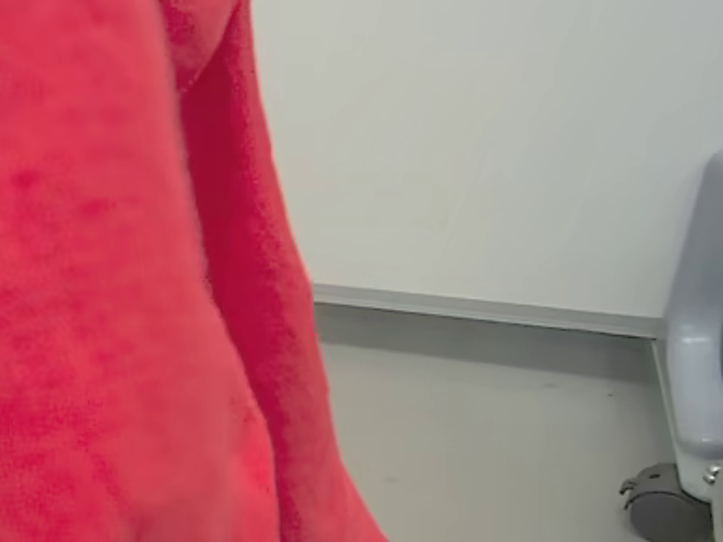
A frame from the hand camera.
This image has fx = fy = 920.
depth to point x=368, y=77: 31.7in
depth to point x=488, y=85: 31.5in
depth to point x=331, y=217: 34.2in
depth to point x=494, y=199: 33.2in
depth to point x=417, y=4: 30.4in
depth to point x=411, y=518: 29.6in
